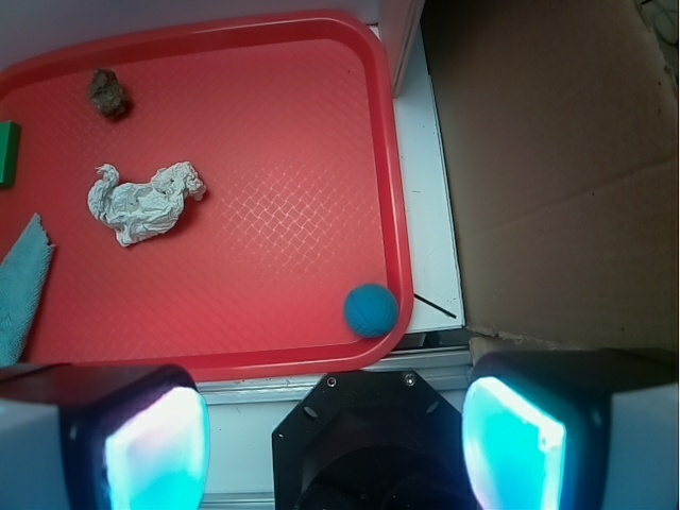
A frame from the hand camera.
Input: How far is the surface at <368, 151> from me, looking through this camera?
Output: around 305 millimeters
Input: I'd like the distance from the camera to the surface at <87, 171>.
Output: around 306 millimeters
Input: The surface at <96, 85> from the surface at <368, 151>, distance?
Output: around 245 millimeters
